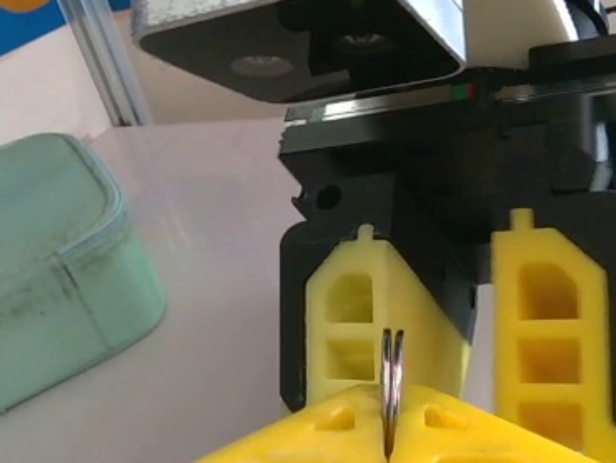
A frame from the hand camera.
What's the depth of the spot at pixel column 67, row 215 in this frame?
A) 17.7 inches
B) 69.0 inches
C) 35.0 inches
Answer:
A
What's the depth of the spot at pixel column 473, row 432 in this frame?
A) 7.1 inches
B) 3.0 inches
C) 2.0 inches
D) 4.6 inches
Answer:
B
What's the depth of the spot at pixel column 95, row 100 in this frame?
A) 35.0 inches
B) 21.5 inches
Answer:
A
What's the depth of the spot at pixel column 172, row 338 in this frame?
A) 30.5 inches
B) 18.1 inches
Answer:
B
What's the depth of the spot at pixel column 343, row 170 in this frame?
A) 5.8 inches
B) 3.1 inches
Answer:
A
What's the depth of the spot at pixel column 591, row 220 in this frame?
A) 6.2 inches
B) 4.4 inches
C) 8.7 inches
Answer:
B
